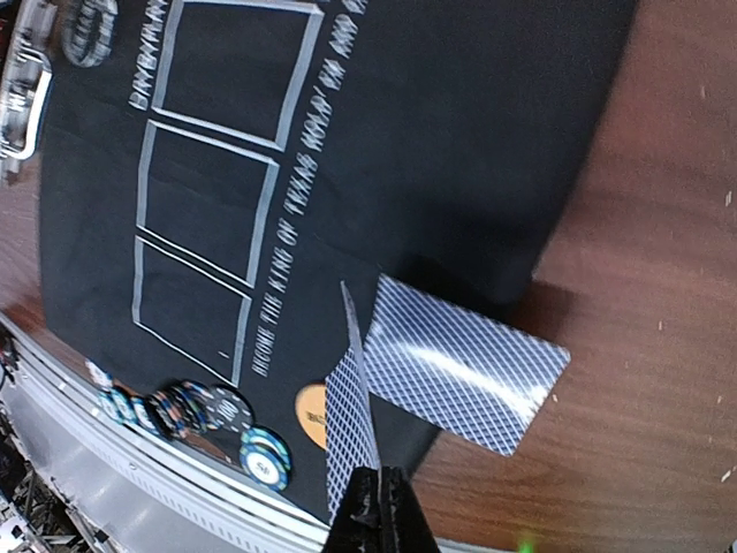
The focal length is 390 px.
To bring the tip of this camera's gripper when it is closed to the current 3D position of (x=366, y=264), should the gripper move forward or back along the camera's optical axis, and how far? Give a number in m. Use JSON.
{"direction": "forward", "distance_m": 0.087}

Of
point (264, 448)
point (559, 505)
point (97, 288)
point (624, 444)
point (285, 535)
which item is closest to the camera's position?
point (624, 444)

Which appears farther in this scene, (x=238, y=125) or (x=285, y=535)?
(x=285, y=535)

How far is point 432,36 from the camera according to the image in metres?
0.138

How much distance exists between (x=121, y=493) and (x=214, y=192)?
48.2 cm

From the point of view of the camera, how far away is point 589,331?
0.159 meters

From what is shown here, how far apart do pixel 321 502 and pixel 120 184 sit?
0.255m

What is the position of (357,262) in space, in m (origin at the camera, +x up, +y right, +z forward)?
(0.005, -0.007, 0.180)

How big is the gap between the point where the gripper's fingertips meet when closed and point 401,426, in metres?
0.107

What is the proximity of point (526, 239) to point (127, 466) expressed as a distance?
46.8 cm

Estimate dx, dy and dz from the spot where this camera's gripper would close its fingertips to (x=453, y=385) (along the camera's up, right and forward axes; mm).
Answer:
(6, 33, 72)

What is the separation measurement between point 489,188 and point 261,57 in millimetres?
124

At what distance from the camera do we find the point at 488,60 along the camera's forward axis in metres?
0.134

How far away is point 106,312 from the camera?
0.862 feet

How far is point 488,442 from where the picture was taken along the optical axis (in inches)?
6.38

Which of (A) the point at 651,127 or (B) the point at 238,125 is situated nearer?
(A) the point at 651,127

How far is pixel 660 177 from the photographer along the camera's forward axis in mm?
130

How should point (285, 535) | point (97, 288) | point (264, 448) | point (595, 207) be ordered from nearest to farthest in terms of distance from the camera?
point (595, 207), point (264, 448), point (97, 288), point (285, 535)

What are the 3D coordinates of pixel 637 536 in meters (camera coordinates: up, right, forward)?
(-0.181, 0.183, 0.184)

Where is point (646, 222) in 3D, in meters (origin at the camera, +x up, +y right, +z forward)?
(0.022, 0.116, 0.137)

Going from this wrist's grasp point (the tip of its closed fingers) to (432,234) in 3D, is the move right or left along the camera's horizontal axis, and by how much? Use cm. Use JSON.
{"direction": "right", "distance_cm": 2.3}

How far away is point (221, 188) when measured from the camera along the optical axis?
194mm

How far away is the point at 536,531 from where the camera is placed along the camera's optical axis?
20.6 centimetres

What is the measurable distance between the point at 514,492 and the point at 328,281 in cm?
16.7

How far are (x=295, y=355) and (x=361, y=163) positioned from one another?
4.34 inches

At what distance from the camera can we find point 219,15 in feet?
0.534
